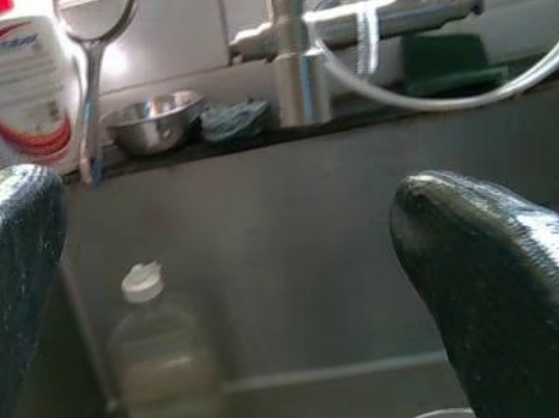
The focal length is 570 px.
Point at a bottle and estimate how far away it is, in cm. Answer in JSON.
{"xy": [164, 377], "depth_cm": 41.9}
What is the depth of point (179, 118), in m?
0.433
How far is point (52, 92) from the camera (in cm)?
43.7
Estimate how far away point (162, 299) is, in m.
0.416
